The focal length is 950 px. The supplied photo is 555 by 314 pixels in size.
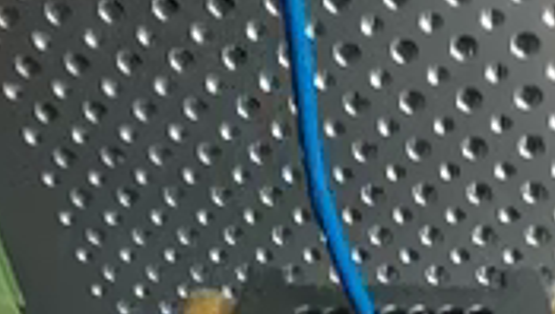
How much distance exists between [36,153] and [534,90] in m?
0.20

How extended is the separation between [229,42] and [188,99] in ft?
0.10

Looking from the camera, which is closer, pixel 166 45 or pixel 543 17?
pixel 543 17

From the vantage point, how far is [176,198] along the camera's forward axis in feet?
1.27

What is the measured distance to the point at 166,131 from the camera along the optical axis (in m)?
0.37

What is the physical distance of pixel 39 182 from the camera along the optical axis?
39.9 centimetres

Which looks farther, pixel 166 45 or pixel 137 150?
pixel 137 150

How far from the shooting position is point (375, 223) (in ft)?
1.20

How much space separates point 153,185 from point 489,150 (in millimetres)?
134

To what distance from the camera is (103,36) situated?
1.161ft

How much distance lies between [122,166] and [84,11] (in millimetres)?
66

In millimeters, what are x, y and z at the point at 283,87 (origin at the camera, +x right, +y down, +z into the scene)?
(2, -25, 341)

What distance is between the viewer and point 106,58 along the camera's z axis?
0.35 meters

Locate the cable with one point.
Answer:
[302,71]

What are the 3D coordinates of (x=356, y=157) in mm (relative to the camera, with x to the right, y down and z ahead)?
(29, 0, 350)

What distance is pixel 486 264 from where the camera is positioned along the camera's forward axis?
363 millimetres

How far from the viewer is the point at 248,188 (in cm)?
37.2

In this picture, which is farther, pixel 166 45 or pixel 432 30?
pixel 166 45
